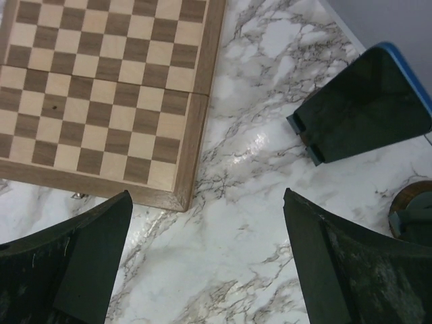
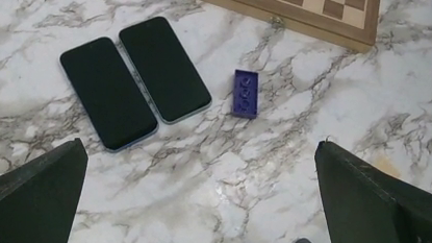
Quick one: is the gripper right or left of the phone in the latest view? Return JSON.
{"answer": "right"}

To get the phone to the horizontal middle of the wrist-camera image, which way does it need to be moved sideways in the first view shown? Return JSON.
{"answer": "left"}

